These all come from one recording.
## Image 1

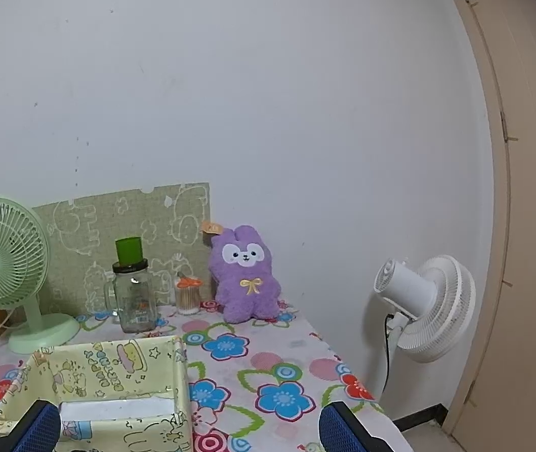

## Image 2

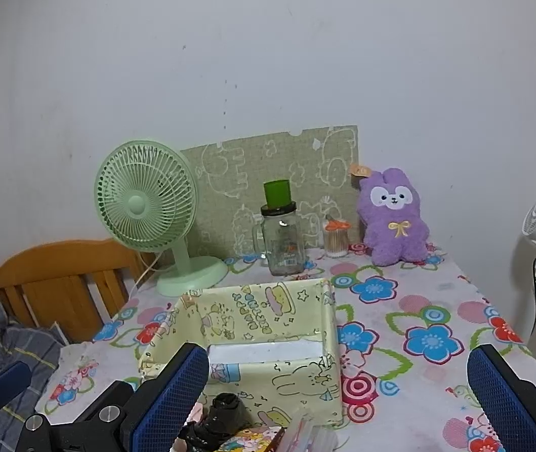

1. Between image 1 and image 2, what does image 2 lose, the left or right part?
right
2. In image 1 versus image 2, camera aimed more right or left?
right
